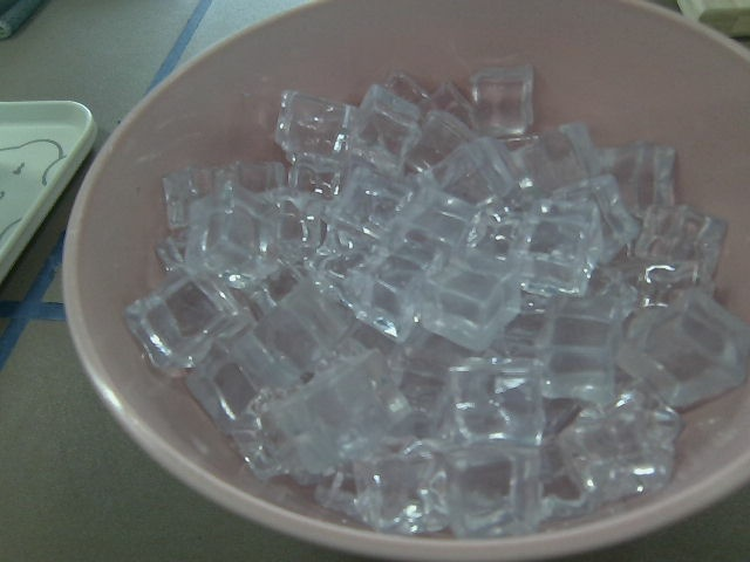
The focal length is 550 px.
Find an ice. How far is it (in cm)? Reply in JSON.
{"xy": [500, 90], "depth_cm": 22.0}
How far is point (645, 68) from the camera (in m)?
0.189
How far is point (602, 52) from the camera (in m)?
0.198
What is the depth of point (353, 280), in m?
0.175
